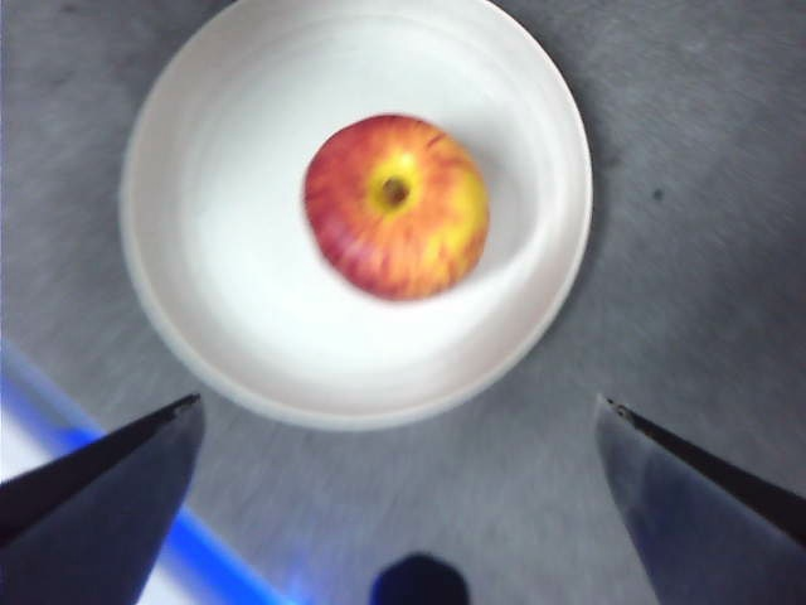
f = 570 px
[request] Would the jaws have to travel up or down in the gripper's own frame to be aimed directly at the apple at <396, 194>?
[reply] Up
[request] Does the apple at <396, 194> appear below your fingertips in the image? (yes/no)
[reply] No
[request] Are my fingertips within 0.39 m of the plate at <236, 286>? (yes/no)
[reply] Yes
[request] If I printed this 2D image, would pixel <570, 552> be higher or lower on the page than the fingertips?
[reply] Lower
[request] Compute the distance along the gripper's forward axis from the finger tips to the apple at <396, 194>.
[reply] About 0.083 m
